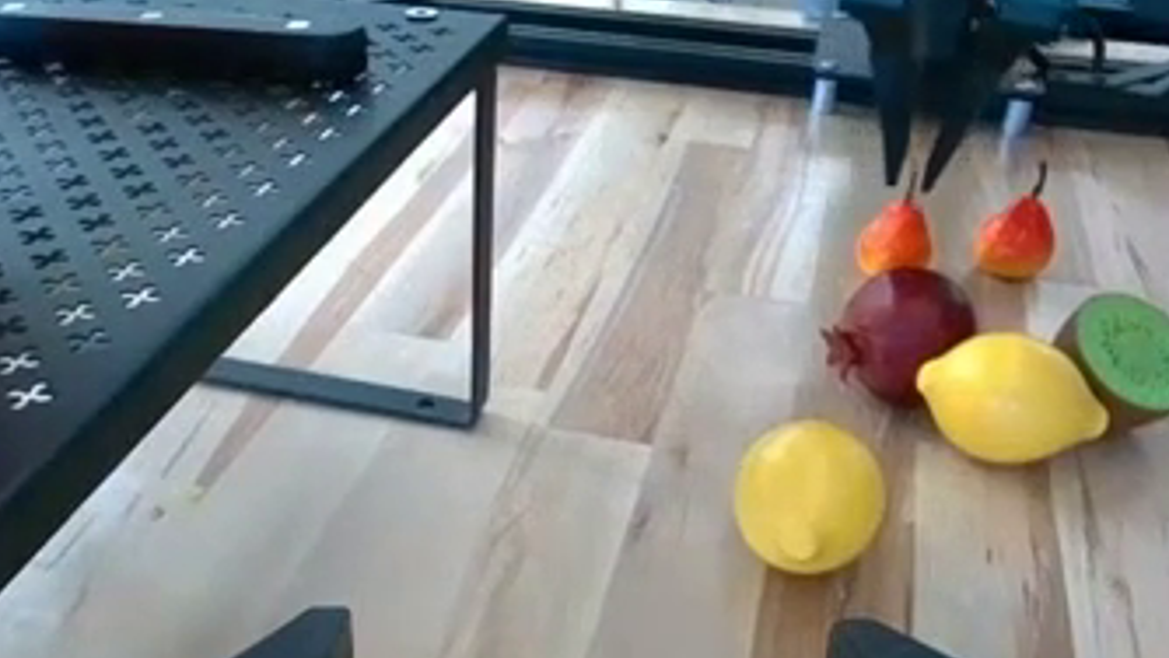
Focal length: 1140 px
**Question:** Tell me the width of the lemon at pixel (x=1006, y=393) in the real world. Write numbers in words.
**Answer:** Four centimetres.

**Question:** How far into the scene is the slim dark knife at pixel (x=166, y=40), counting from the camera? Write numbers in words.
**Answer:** Twenty-eight centimetres.

